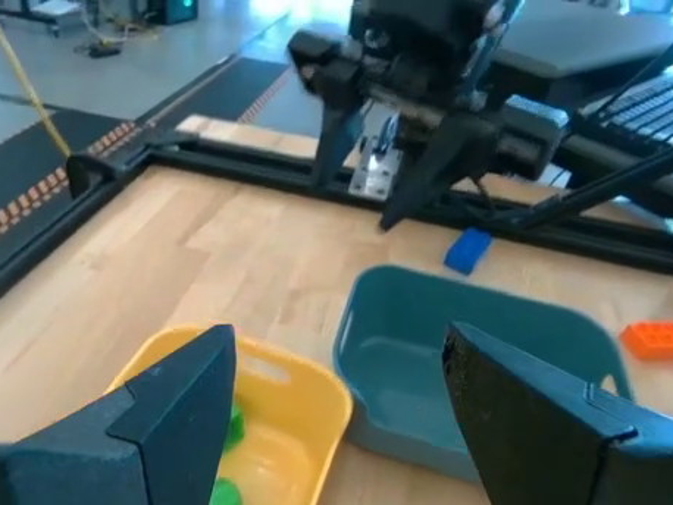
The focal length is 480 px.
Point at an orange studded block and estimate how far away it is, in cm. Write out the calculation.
Location: (659, 339)
Edge pixels: (663, 322), (663, 358)
Size in the image = 358 - 322 = 36 px
Real size ≈ 3.7 cm
Distance = focal length * real size / size in the image = 480 * 3.7 / 36 = 49.3 cm
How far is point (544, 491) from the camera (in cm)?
6.9
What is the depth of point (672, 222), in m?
0.65
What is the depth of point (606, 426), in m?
0.06
